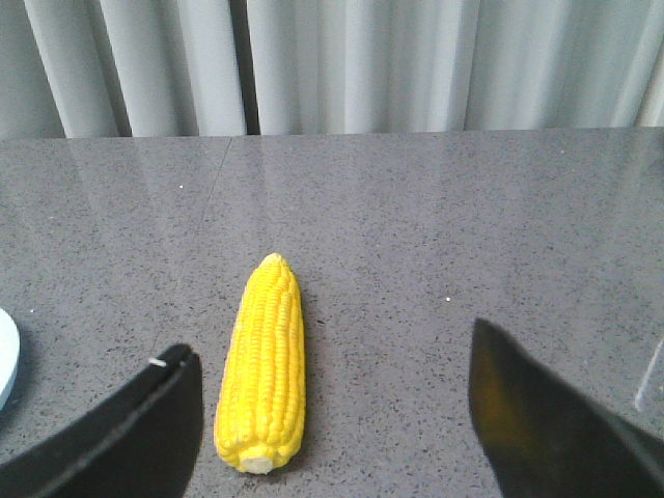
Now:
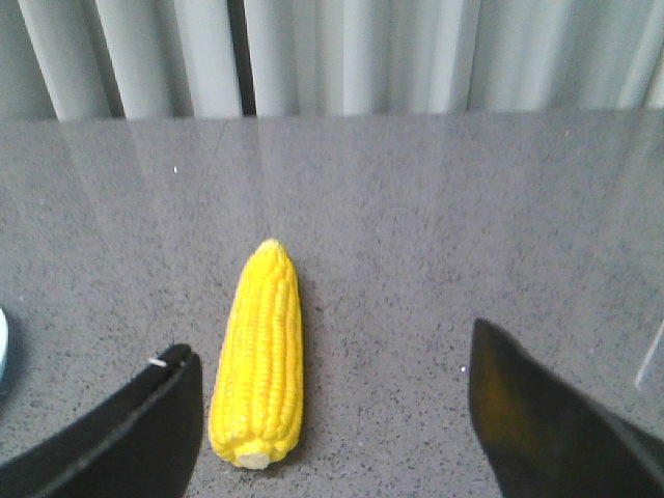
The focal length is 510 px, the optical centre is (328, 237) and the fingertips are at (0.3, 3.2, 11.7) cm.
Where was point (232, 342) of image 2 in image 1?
[237, 351]
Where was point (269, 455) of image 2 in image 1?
[272, 460]
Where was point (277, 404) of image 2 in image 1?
[280, 409]
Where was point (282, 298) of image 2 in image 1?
[285, 309]
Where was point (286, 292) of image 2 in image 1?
[289, 303]
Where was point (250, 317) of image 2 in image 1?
[254, 327]
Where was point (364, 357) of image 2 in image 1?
[364, 368]
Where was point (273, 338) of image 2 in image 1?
[276, 347]
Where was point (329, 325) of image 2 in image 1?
[330, 337]
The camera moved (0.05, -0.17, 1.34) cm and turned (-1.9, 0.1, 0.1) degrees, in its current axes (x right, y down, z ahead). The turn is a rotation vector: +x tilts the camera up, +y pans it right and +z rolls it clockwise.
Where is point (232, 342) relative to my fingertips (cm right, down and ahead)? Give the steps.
Same point in image 1: (237, 351)
Lens distortion: small
Without the rotation = (237, 351) rotated by (1.9, -0.1, -0.1) degrees = (237, 334)
Parallax in y = 334 - 342 = -8 px, too small to triangulate
Depth by eye ≈ 30.7 cm
Right of the camera = (x - centre x) × depth / focal length = (232 - 328) × 30.7 / 510 = -5.8 cm
Down from the camera = (y - centre y) × depth / focal length = (342 - 237) × 30.7 / 510 = 6.3 cm
Offset = (right, down, depth) - fingertips = (-5.8, 6.3, 30.7) - (0.3, 3.2, 11.7) = (-6.1, 3.1, 19.0) cm
Between the fingers? no
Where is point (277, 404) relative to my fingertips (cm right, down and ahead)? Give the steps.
Same point in image 1: (280, 409)
Lens distortion: small, but there's too little parallax to triangulate reliably
Depth by eye ≈ 27.3 cm
Right of the camera = (x - centre x) × depth / focal length = (277 - 328) × 27.3 / 510 = -2.7 cm
Down from the camera = (y - centre y) × depth / focal length = (404 - 237) × 27.3 / 510 = 8.9 cm
Offset = (right, down, depth) - fingertips = (-2.7, 8.9, 27.3) - (0.3, 3.2, 11.7) = (-3.0, 5.7, 15.6) cm
Between the fingers? no
